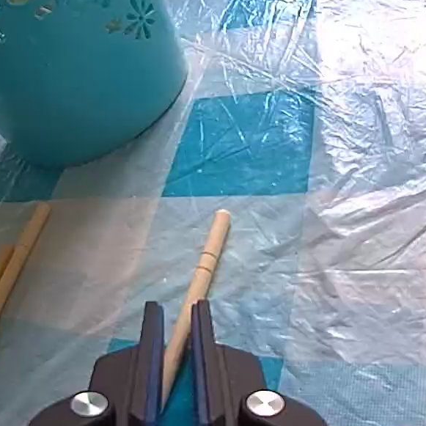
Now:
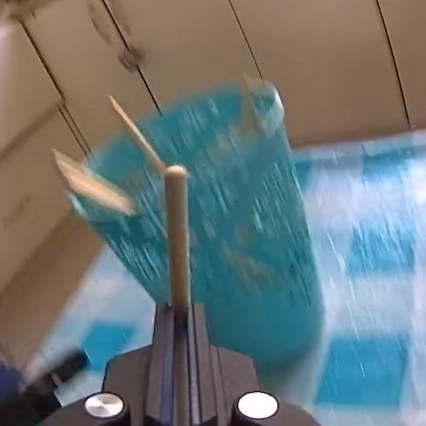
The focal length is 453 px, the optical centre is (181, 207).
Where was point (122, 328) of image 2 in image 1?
out of view
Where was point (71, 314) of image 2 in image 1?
out of view
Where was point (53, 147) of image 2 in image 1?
out of view
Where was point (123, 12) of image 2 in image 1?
out of view
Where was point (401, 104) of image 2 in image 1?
out of view
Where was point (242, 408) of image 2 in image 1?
on the gripper
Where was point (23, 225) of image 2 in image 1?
out of view
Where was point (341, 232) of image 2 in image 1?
out of view
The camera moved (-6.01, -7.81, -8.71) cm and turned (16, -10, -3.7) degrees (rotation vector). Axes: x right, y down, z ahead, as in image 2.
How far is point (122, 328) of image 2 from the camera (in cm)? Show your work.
Same point in image 1: out of view, so can't triangulate
Depth by eye ~ 39.0 cm
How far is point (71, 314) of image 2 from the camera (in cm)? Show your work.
Same point in image 1: out of view, so can't triangulate
Depth by eye ~ 43.8 cm
